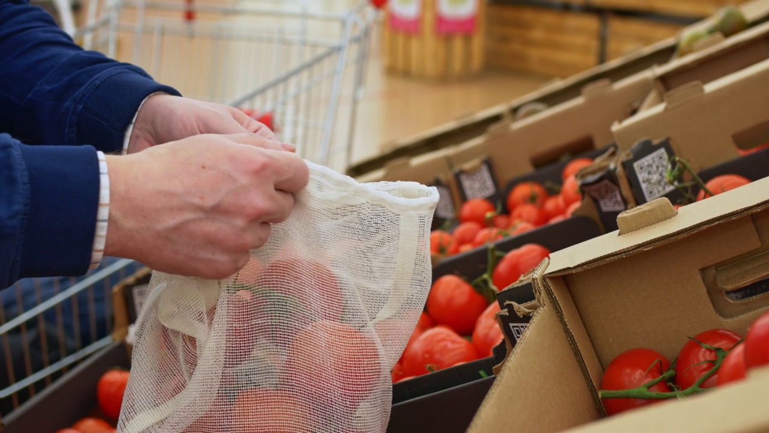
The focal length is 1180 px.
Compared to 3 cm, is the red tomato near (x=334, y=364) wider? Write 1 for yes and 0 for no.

1

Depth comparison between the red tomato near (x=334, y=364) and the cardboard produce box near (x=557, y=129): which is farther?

It would be the cardboard produce box.

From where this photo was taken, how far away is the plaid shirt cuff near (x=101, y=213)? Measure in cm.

The camera is 85.9 cm from the plaid shirt cuff near (x=101, y=213).

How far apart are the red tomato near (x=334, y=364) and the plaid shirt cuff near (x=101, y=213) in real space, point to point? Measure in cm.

My estimate is 21.1 cm.

